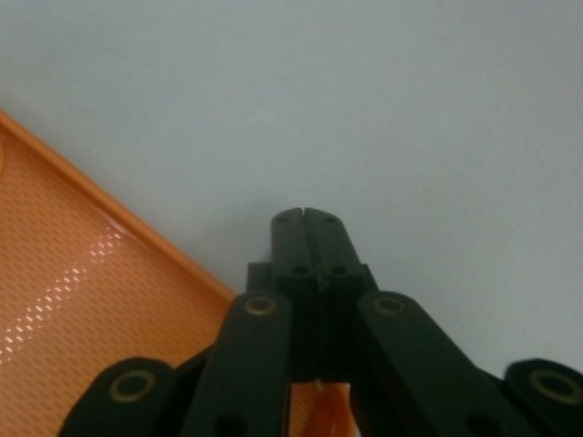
In this photo, of pixel <409, 159> and pixel <17, 292>, the one closer to the camera is pixel <17, 292>.
Looking at pixel <306, 203> and the orange phone case at <15, 301>, what sits nearer the lens is the orange phone case at <15, 301>.
The camera is separated from pixel <460, 157> by 5.8 in.
The scene depth at pixel <288, 254> is 3.2 in.
The depth of pixel <390, 208> is 5.1 in.
distance from pixel <390, 208> to the orange phone case at <15, 301> is roughly 4.1 in
Pixel <485, 206> lies at roughly 5.6 in from the camera.
